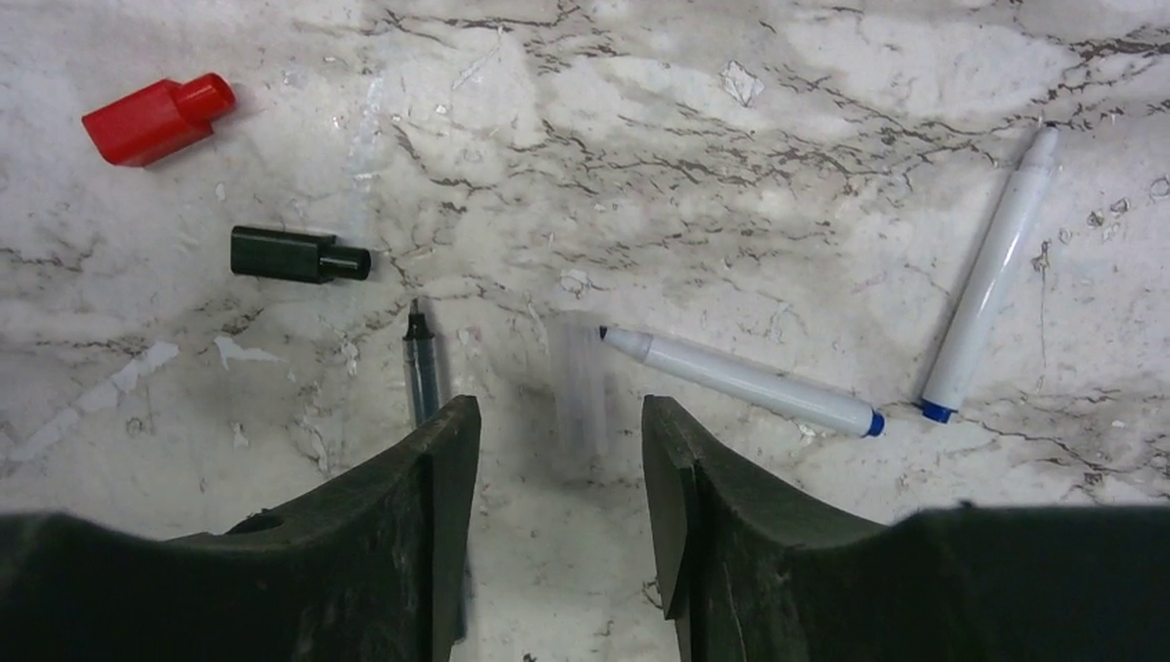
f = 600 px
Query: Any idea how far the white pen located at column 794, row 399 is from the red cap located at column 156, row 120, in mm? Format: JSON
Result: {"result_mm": 181}
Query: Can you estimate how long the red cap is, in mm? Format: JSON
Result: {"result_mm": 35}
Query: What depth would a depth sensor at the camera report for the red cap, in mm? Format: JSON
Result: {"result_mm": 146}
